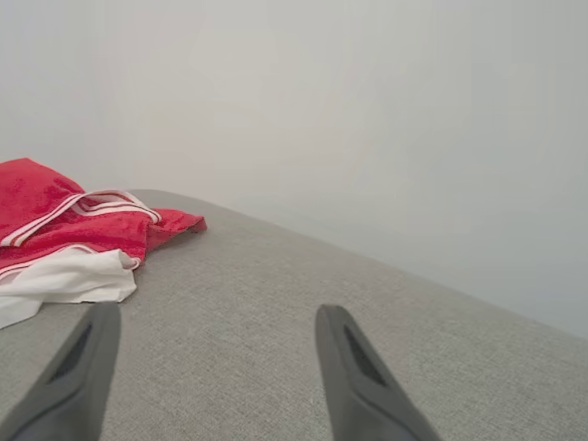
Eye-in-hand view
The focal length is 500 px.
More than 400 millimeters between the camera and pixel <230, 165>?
Yes

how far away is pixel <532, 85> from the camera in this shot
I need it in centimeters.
Pixel <532, 85> sits about 51 centimeters away.

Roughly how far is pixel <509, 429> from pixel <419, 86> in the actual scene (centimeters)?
Best guess: 41 centimeters.

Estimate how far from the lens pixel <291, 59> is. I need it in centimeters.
Roughly 65 centimeters.

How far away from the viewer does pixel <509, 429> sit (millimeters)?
About 241 millimeters from the camera.

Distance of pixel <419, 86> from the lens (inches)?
Looks like 22 inches.

